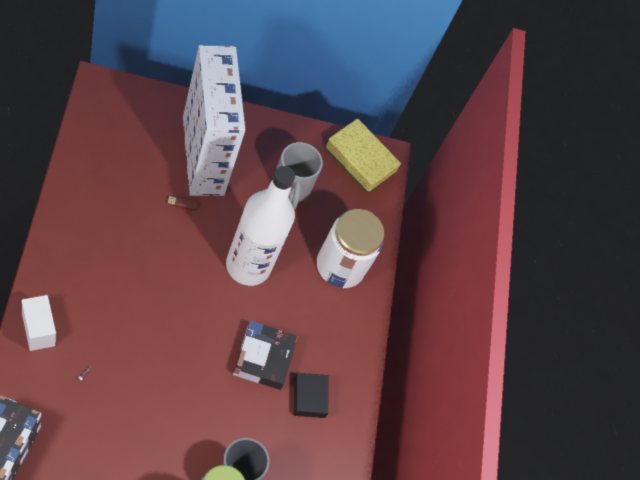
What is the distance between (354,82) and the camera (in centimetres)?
221.2

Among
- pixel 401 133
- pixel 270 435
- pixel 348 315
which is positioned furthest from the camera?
pixel 401 133

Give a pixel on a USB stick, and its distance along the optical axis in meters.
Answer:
(183,203), 1.890 meters

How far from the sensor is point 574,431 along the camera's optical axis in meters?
2.928

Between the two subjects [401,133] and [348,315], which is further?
[401,133]

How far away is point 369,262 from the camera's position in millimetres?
1821

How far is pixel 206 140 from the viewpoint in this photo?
5.759ft

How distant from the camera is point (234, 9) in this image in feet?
6.791

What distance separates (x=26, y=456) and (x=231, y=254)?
0.442m

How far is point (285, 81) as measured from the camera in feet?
7.350

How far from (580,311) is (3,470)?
6.284ft

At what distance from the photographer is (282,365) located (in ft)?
5.844

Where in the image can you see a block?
(38,322)

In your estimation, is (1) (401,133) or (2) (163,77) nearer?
(2) (163,77)

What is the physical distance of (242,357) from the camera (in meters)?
1.772

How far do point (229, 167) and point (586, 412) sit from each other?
151.2cm

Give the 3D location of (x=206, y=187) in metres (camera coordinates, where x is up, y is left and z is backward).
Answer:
(0.087, 0.189, -1.892)

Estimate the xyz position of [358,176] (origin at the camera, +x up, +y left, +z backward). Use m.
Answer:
(0.111, -0.067, -1.981)

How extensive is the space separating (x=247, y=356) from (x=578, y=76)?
2.037 meters
